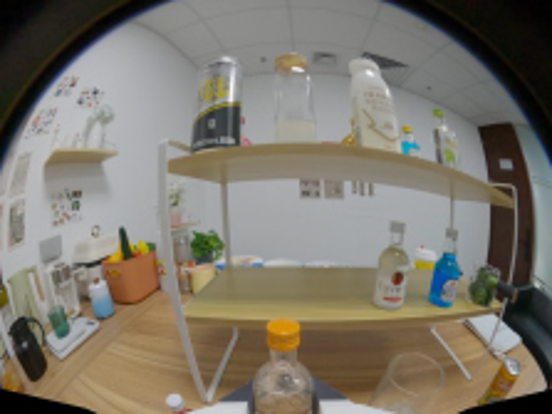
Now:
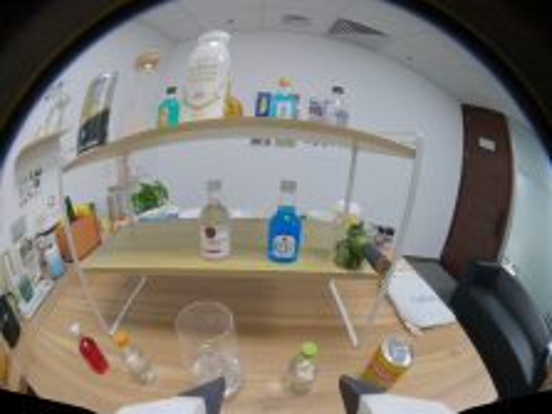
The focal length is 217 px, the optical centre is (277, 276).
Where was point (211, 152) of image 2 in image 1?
[262, 204]
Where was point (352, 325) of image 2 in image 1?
[462, 363]
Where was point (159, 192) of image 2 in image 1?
[214, 242]
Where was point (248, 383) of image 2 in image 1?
out of view
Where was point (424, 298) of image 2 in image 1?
[499, 328]
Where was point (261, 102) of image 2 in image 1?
hidden
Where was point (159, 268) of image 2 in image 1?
[333, 322]
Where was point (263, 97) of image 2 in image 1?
hidden
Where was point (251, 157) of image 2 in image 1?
[301, 209]
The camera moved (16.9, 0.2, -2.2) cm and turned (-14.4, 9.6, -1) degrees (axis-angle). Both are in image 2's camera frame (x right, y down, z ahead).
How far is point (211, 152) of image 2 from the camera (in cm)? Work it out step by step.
Match in image 1: (262, 204)
Lens distortion: too large to triangulate
Estimated depth ≈ 168.2 cm
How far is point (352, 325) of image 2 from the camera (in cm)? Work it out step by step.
Match in image 1: (462, 363)
Lens distortion: too large to triangulate
Estimated depth ≈ 40.5 cm
